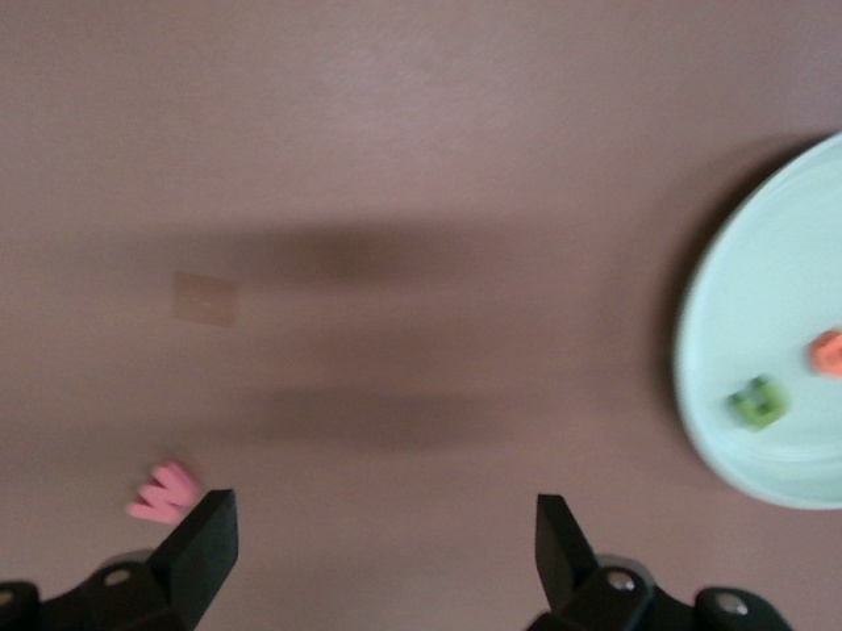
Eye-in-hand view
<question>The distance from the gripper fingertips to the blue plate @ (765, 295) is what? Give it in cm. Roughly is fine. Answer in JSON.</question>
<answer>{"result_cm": 22}</answer>
